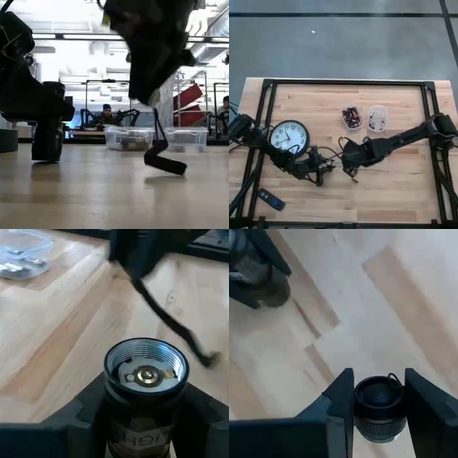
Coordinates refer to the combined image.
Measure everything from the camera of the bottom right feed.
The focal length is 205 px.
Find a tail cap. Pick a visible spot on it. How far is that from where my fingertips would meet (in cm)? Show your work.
Where the fingertips would meet: pixel (382, 378), depth ≈ 10.9 cm
Tail cap: pixel (378, 408), depth ≈ 8.7 cm
Forward = object depth − fingertip depth = 8.7 − 10.9 = -2.2 cm
Right of the fingertips ≈ -0.4 cm
Down from the fingertips ≈ 0.9 cm
Distance = √(forward² + right² + down²) = √((-2.2)² + (-0.4)² + 0.9²) = 2.4 cm
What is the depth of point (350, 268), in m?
0.22
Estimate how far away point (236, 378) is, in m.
0.22
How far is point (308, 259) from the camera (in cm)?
22.2
